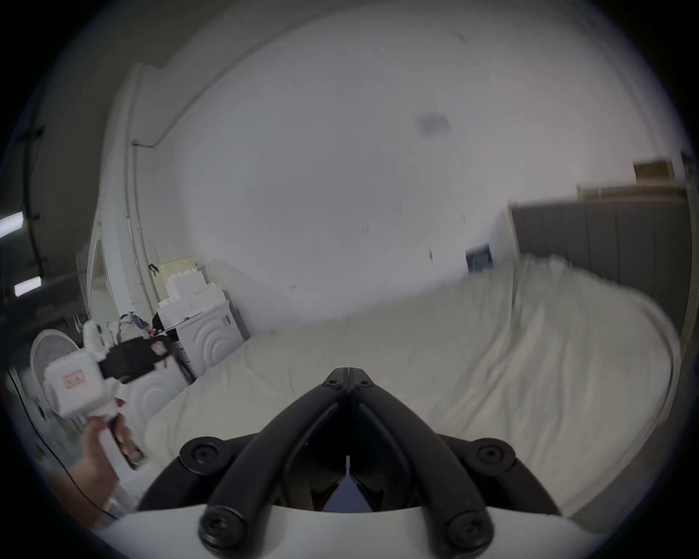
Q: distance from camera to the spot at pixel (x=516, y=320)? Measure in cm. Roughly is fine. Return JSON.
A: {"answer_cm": 51}
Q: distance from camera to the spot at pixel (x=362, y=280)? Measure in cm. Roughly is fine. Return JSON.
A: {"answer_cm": 136}
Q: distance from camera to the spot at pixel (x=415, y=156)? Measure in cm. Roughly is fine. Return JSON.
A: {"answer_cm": 111}
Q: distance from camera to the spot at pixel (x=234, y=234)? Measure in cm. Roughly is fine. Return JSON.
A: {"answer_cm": 151}
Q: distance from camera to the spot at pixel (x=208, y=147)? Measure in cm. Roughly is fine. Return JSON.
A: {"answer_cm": 138}
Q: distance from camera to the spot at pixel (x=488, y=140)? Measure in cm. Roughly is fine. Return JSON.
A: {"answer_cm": 96}
